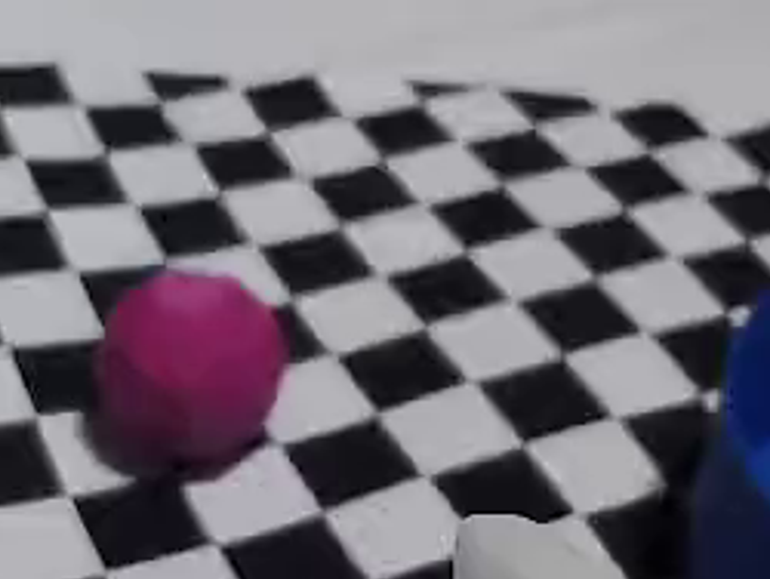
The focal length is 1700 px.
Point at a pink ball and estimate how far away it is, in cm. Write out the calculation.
Position in the image: (195, 352)
Endpoints: (97, 366), (284, 366)
Size in the image = 284 - 97 = 187 px
True size ~ 3.3 cm
Depth = focal length * true size / size in the image = 1700 * 3.3 / 187 = 30.0 cm
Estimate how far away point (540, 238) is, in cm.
36.3
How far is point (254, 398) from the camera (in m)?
0.292
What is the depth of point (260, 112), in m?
0.406
